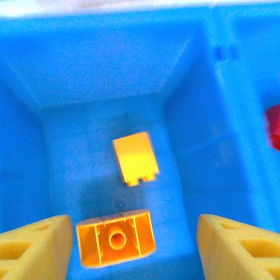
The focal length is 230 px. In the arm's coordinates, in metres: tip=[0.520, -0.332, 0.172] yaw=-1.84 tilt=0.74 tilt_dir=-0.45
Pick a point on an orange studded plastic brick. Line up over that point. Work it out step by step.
Orange studded plastic brick: at (117, 236)
Where the gripper would land: (114, 216)
Error right in the picture ≈ 0.002 m
Error up in the picture ≈ -0.016 m
Picture right, in the arm's axes = (cos(yaw), sin(yaw)) = (cos(-1.84), sin(-1.84)) = (-0.266, -0.964)
Picture up, in the arm's axes = (-sin(yaw), cos(yaw)) = (0.964, -0.266)
Move = error right × picture right + error up × picture up = 0.002 × (-0.266, -0.964) + (-0.016) × (0.964, -0.266) = (-0.016, 0.002) m
New position = tip + move = (0.520, -0.332) + (-0.016, 0.002) = (0.504, -0.330) m
Length of the move = √((-0.016)² + 0.002²) = 0.016 m
Lined up already (within 0.02 m)? 0.016 < 0.02, so yes
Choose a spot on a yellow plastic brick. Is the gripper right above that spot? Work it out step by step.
Yellow plastic brick: at (135, 157)
Where the gripper would land: (114, 216)
Error right in the picture ≈ 0.018 m
Error up in the picture ≈ 0.048 m
Picture right, in the arm's axes = (cos(yaw), sin(yaw)) = (cos(-1.84), sin(-1.84)) = (-0.266, -0.964)
Picture up, in the arm's axes = (-sin(yaw), cos(yaw)) = (0.964, -0.266)
Move = error right × picture right + error up × picture up = 0.018 × (-0.266, -0.964) + 0.048 × (0.964, -0.266) = (0.041, -0.030) m
New position = tip + move = (0.520, -0.332) + (0.041, -0.030) = (0.561, -0.362) m
Length of the move = √(0.041² + (-0.030)²) = 0.051 m
Lined up (within 0.02 m)? 0.051 ≥ 0.02, so no
